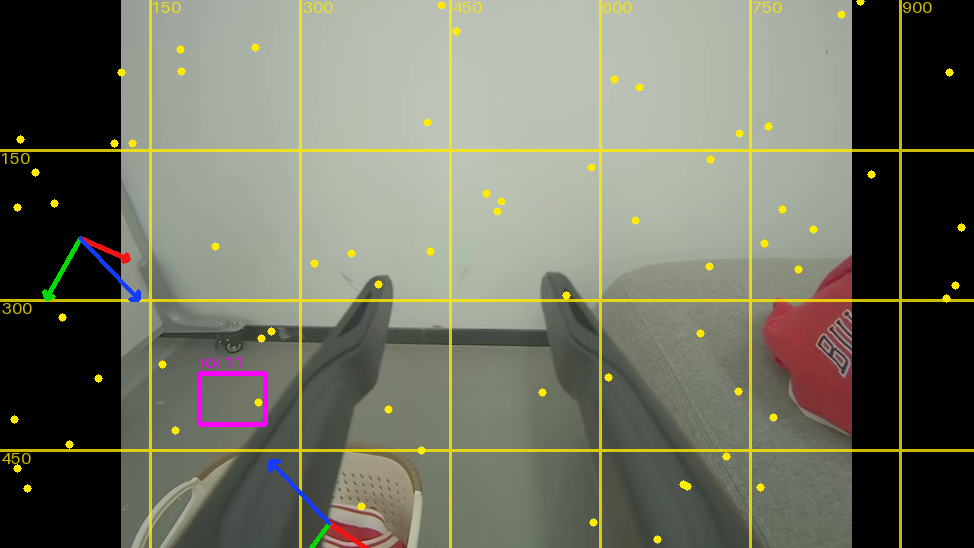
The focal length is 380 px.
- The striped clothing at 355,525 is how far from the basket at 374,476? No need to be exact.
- 6 cm
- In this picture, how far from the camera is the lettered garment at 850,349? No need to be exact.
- 25 cm
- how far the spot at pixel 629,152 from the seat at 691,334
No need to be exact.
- 41 cm
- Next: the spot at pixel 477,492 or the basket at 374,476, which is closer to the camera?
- the basket at 374,476
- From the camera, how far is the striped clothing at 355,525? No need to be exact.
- 46 cm
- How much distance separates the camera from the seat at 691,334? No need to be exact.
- 38 cm
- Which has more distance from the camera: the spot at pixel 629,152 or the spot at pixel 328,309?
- the spot at pixel 328,309
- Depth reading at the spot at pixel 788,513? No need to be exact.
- 24 cm
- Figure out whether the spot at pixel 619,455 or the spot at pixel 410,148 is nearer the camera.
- the spot at pixel 619,455
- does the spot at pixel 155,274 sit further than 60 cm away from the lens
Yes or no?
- yes
